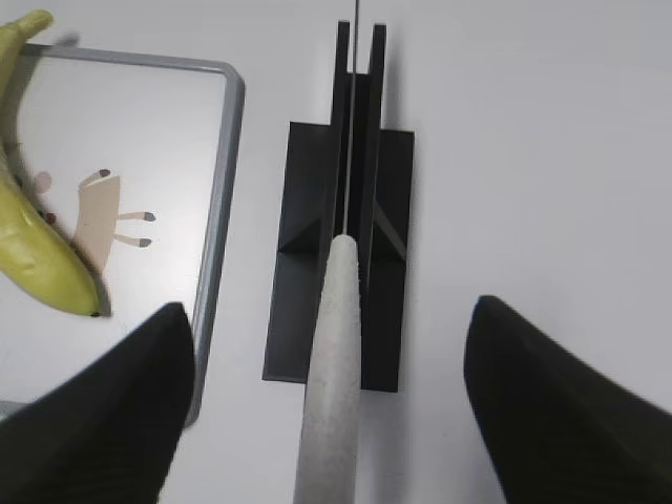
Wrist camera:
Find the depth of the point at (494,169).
approximately 31.9 cm
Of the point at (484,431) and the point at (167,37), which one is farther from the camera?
the point at (167,37)
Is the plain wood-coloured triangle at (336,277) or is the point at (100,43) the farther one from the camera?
I don't see the plain wood-coloured triangle anywhere in the frame.
